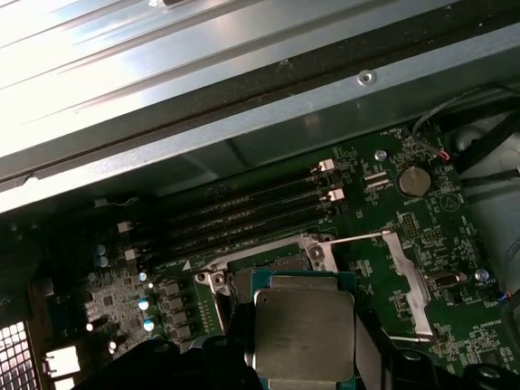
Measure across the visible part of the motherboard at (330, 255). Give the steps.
True span ≈ 28.6 cm
Edges: (80, 267), (486, 248)
Apparent span = √((486 - 80)² + (267 - 248)²) = 406 px
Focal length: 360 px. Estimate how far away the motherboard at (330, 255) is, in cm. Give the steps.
Distance from the camera = focal length × true span / apparent span = 360 × 28.6 / 406 = 25.4 cm
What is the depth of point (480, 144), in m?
0.247
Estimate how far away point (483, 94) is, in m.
0.238
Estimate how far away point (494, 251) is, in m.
0.244
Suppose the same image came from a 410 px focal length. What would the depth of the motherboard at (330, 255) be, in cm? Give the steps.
Distance from the camera = focal length × true span / apparent span = 410 × 28.6 / 406 = 28.9 cm
